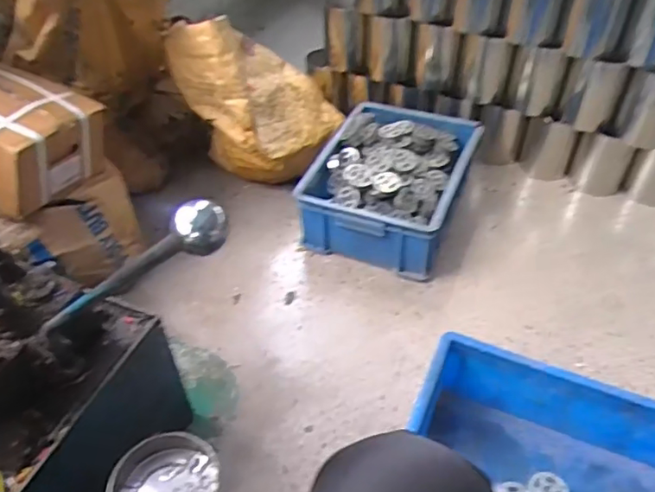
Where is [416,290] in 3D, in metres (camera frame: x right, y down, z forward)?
(0.184, 0.090, 1.164)

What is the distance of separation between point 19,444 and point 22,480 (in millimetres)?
38

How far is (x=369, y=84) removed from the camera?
59.81 inches

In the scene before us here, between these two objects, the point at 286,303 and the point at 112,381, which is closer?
the point at 112,381

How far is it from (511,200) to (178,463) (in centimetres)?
101.1

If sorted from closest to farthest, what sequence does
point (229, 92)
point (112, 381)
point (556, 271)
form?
1. point (112, 381)
2. point (229, 92)
3. point (556, 271)

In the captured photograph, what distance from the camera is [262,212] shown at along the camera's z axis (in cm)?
135.7

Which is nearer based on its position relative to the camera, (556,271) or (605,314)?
(605,314)

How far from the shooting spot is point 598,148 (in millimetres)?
1325

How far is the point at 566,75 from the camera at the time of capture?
1265 millimetres

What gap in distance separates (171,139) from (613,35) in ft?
3.515

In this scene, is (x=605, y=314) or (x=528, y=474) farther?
(x=605, y=314)

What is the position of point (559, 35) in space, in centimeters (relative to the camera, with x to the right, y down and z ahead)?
(50.0, -45.3, 122.5)

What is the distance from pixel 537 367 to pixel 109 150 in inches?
39.01

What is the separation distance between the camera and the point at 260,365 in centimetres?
103.6

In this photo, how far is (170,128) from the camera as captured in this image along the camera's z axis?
1483 mm

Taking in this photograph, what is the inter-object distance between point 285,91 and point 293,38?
600mm

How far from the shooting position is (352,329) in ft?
3.617

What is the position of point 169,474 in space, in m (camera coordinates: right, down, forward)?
(-0.197, 0.284, 0.705)

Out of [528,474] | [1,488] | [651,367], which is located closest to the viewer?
[1,488]

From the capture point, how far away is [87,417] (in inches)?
27.19

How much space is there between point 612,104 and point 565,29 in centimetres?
19.7

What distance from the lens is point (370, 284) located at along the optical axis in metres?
1.186
